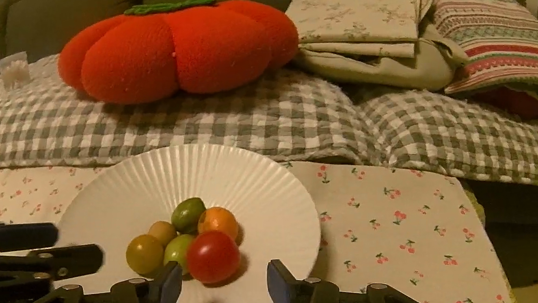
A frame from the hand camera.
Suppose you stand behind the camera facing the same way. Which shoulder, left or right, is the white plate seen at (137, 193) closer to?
left

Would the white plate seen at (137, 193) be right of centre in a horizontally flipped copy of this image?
yes

